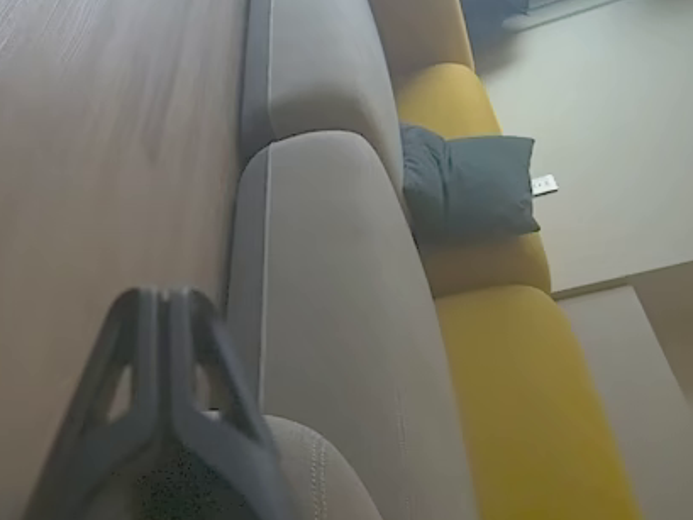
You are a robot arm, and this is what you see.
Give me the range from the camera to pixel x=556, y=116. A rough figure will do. It's about 284 centimeters away.
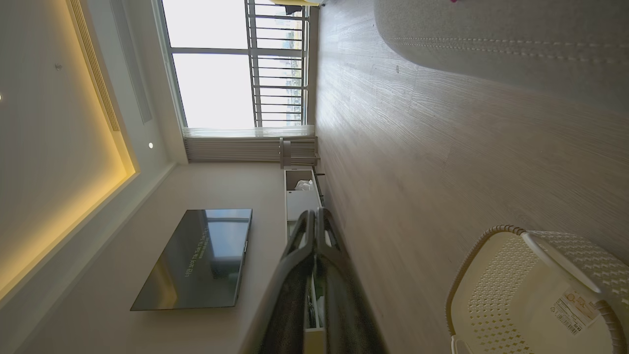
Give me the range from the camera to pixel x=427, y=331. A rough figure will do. It's about 85 centimeters away.
